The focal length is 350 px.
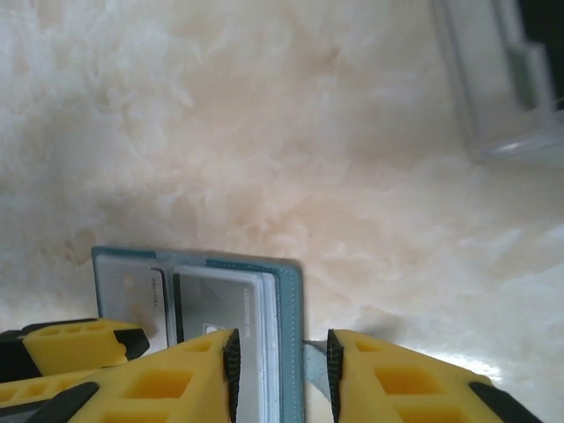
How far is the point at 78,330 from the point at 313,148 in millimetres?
171

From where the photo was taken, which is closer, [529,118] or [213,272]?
[529,118]

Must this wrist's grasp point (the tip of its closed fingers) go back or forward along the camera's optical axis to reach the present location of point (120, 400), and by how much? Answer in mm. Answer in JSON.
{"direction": "back", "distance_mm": 35}

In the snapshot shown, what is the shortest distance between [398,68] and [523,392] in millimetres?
140

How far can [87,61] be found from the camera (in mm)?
227

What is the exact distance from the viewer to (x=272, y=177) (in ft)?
0.577

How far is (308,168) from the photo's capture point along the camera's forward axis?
6.54 inches

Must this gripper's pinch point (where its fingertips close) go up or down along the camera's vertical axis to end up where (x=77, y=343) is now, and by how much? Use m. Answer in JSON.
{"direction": "down", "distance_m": 0.037}

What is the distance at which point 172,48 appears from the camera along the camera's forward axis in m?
0.193

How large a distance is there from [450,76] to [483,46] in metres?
0.014

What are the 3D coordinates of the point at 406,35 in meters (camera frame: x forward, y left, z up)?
(0.139, -0.050, 0.073)

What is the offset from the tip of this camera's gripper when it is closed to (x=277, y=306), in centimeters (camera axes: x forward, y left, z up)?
(8.2, 0.3, -1.1)

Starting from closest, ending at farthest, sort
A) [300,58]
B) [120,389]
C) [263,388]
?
[120,389], [300,58], [263,388]

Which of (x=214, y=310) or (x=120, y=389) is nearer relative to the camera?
(x=120, y=389)

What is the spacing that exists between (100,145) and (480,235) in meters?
0.230

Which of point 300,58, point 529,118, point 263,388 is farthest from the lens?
point 263,388

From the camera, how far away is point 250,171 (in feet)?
0.594

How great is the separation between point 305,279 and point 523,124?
0.369ft

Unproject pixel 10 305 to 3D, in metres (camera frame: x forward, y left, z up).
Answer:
(0.321, 0.255, -0.084)

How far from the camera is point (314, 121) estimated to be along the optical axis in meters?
0.162

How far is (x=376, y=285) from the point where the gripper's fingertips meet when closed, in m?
0.078

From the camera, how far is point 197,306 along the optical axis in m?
0.195

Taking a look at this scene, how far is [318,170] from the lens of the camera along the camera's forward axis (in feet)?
0.539

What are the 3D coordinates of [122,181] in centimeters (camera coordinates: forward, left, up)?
(22.7, 10.5, 2.2)

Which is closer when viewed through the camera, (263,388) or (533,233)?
(533,233)

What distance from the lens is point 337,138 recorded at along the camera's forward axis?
158 mm
